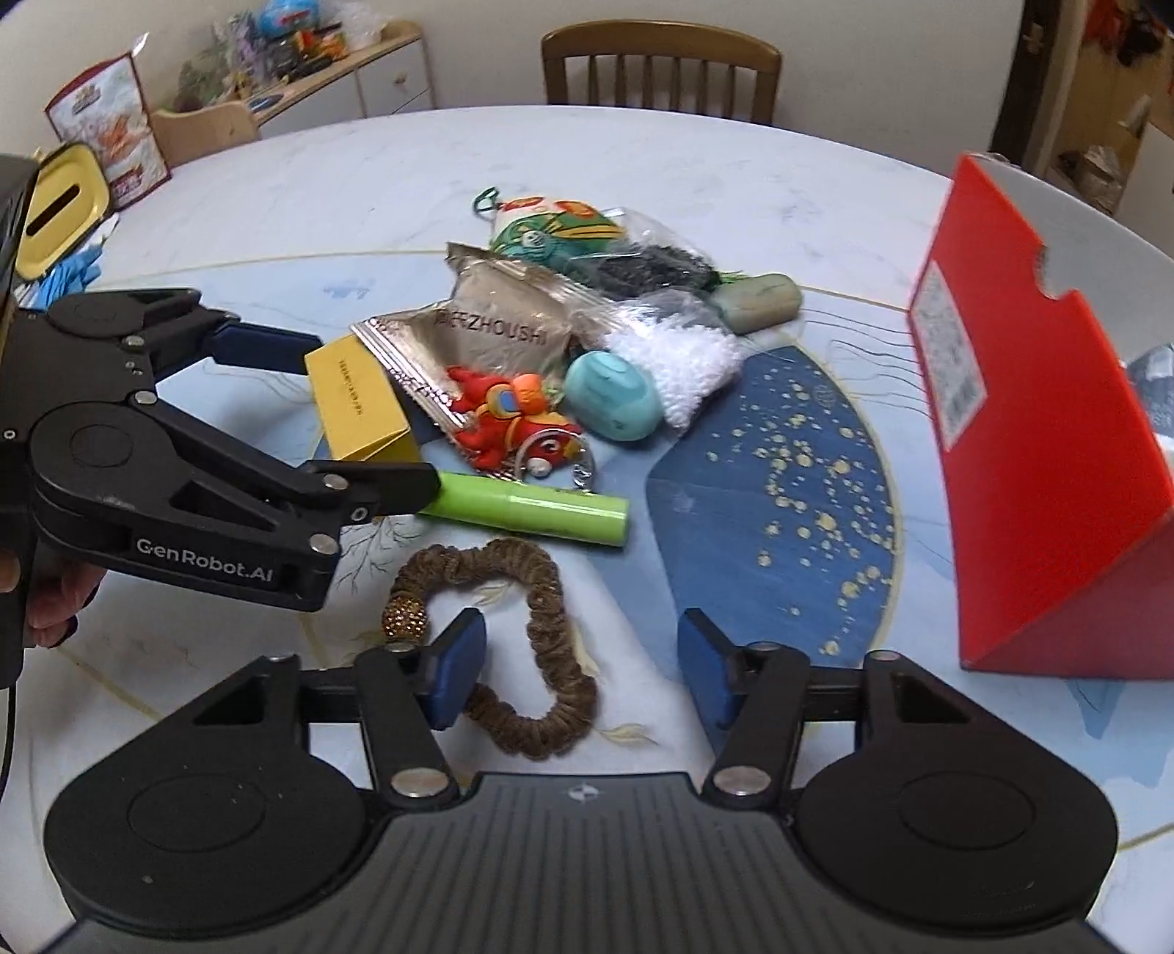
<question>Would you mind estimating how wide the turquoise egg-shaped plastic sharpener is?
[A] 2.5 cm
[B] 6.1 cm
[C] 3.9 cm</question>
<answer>C</answer>
